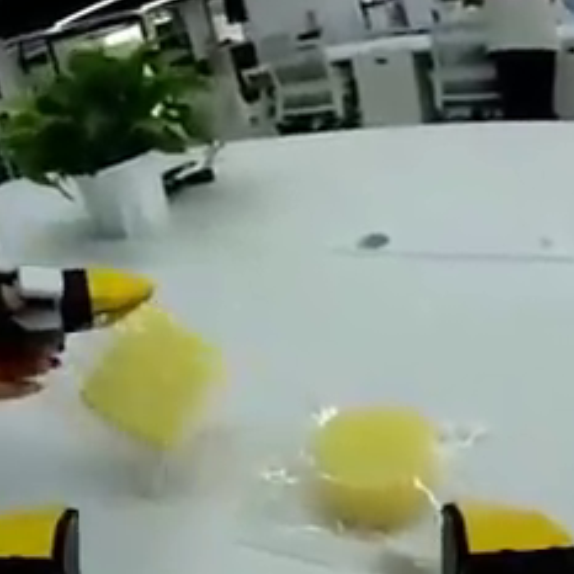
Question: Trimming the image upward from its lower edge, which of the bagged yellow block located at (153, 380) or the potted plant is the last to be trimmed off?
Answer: The potted plant

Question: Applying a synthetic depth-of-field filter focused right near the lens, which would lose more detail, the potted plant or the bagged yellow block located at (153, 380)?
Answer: The potted plant

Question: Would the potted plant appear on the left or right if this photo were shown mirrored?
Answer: Right

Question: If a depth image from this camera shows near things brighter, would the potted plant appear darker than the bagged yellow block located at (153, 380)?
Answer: Yes

